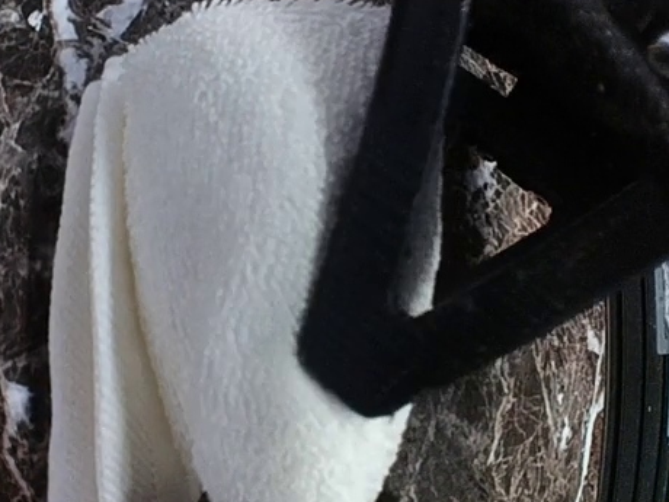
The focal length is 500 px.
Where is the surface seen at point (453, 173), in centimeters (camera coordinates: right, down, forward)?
(3.9, -2.4, 15.8)

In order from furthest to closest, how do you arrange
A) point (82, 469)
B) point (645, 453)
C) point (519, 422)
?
point (645, 453) → point (519, 422) → point (82, 469)

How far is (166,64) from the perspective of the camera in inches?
2.93

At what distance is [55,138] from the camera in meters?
0.10

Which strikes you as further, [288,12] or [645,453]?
[645,453]

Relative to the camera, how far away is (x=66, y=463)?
8.7cm

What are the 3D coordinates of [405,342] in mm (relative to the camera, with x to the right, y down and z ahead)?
(10, 12, 66)

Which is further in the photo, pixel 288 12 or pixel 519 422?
pixel 519 422

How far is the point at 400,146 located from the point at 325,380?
3.4 cm

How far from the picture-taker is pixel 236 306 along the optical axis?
0.07 metres

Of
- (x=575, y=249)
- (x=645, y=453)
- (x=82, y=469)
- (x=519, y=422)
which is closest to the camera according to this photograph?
(x=575, y=249)

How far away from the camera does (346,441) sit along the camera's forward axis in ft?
0.23

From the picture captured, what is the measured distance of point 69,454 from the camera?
0.09m

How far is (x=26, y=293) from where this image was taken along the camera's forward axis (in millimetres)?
91

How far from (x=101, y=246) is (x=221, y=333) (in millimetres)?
37

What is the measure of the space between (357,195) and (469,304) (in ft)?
0.07

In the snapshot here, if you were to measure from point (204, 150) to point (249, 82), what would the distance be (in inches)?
0.48

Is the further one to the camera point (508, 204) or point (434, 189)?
point (508, 204)

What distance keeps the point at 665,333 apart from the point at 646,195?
0.754 ft

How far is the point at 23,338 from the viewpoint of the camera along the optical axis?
0.09 meters

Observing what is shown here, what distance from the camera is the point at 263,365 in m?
0.07

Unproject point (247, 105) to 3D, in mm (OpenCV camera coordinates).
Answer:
(-12, -21, 70)
